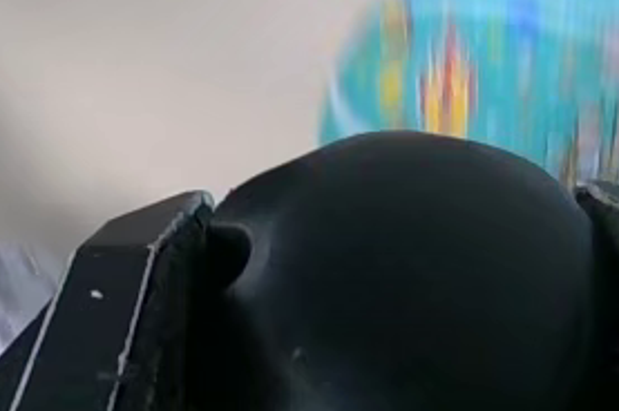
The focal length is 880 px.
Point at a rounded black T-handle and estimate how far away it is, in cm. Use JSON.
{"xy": [410, 374], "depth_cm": 7.4}
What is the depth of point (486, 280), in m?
0.080
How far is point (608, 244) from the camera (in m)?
0.087
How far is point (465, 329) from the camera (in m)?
0.076
